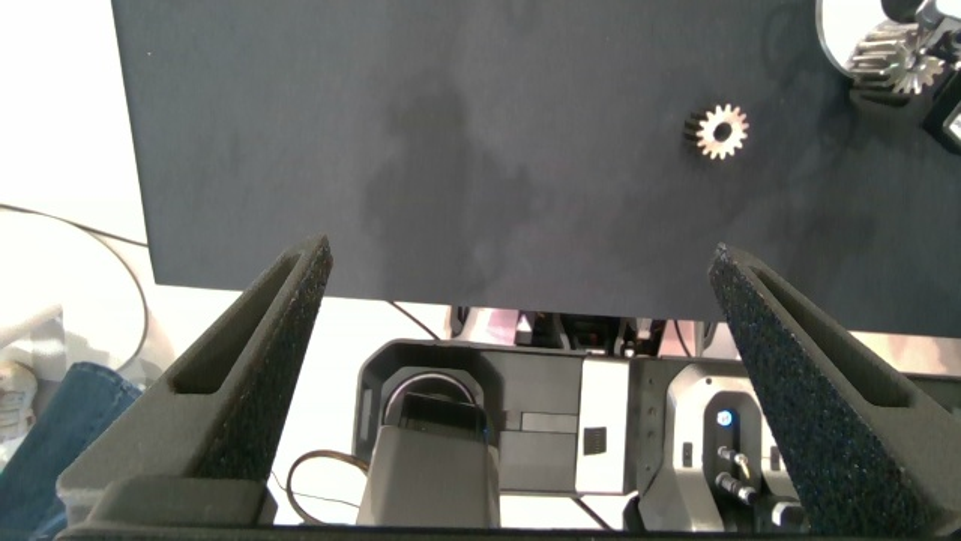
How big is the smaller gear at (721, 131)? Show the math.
Real size ≈ 4.3 cm
Edges: (693, 141), (747, 123)
Apparent size = √((747 - 693)² + (141 - 123)²) = 57 px
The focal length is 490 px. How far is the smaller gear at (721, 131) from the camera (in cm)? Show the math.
Distance = focal length × real size / apparent size = 490 × 4.3 / 57 = 37.0 cm
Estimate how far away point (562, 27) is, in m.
0.37
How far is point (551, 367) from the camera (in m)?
0.52
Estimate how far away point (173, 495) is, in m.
0.06
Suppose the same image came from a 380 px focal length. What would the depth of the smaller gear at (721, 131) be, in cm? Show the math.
Distance = focal length × real size / apparent size = 380 × 4.3 / 57 = 28.7 cm
